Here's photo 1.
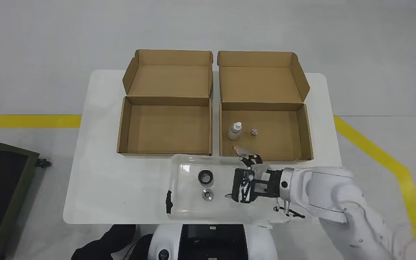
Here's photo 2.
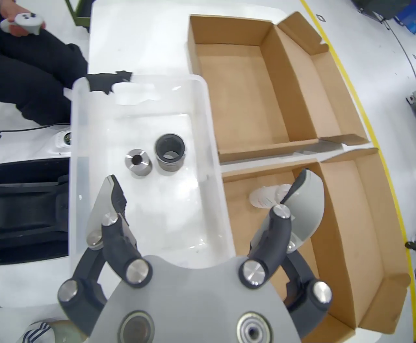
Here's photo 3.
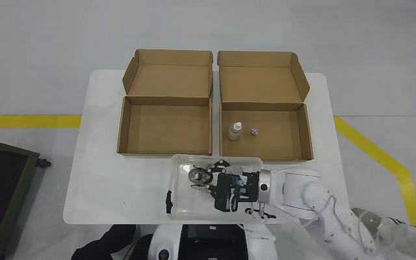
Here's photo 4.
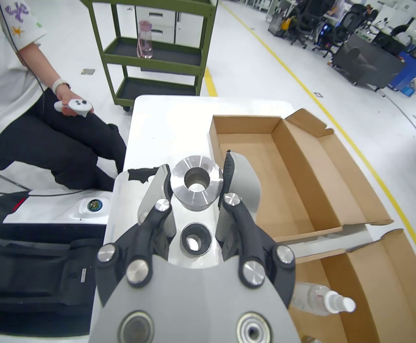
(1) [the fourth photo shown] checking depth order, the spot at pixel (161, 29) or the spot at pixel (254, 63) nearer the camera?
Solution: The spot at pixel (161, 29)
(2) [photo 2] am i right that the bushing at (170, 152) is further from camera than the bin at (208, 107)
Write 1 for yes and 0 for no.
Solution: 1
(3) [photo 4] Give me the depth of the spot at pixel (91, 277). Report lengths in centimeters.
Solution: 50.2 cm
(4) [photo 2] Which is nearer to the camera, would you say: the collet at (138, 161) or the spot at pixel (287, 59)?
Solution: The collet at (138, 161)
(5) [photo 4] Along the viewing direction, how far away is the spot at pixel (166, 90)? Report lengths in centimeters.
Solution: 133.9 cm
